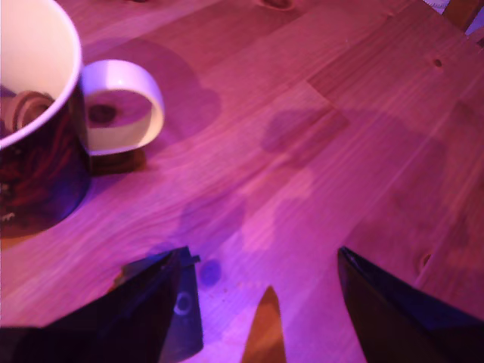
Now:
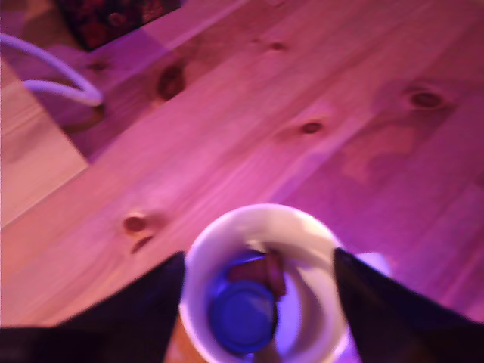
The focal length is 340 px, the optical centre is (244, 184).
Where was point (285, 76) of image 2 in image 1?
out of view
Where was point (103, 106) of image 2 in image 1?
out of view
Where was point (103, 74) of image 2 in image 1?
out of view
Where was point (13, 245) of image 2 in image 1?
out of view
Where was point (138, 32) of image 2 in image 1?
out of view
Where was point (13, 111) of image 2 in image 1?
out of view
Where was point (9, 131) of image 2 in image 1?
out of view
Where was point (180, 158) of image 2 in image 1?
out of view
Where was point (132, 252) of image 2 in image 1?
out of view
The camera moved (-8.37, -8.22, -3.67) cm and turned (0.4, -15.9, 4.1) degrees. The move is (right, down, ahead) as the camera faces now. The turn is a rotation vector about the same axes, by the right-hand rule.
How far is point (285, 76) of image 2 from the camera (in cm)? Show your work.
Match in image 1: out of view, so can't triangulate
Depth ≈ 32.2 cm
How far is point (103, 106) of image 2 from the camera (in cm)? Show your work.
Match in image 1: out of view, so can't triangulate
Depth ≈ 30.7 cm
